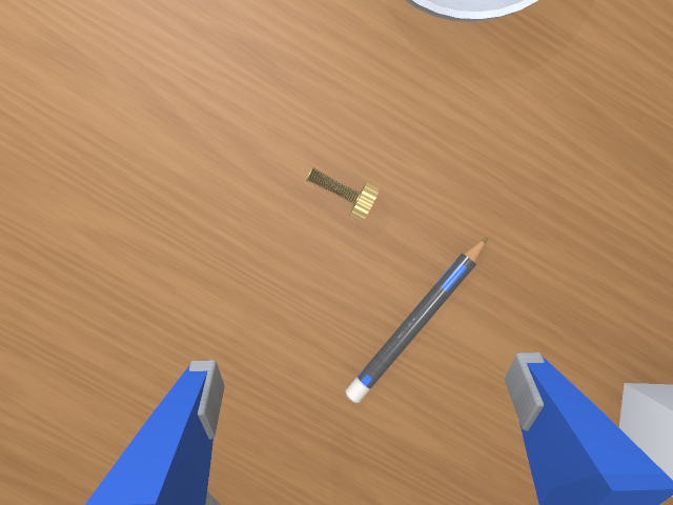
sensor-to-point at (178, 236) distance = 0.219 m
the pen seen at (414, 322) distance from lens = 0.217 m
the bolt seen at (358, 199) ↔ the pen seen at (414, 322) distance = 0.070 m
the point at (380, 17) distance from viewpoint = 0.210 m
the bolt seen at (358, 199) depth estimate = 0.206 m
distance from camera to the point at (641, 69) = 0.216 m
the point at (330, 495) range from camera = 0.236 m
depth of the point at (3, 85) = 0.210 m
